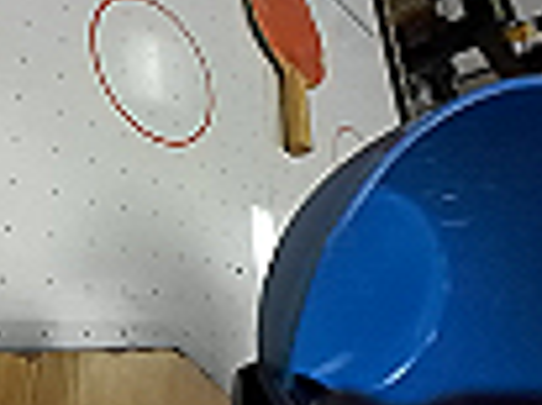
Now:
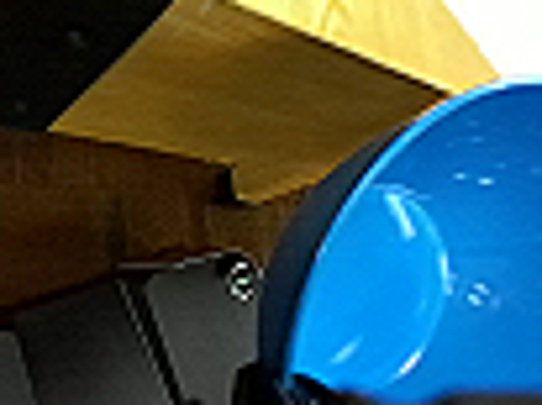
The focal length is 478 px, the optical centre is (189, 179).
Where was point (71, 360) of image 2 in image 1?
out of view
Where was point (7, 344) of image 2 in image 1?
out of view
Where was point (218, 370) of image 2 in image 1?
out of view
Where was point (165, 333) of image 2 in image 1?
out of view
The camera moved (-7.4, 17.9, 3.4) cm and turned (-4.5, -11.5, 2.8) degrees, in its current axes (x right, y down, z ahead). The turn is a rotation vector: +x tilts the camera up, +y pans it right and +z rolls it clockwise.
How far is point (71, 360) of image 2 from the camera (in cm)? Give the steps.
In image 1: out of view, so can't triangulate
Estimated depth ≈ 64.1 cm
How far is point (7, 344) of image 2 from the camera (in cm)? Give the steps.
In image 1: out of view, so can't triangulate
Estimated depth ≈ 57.6 cm
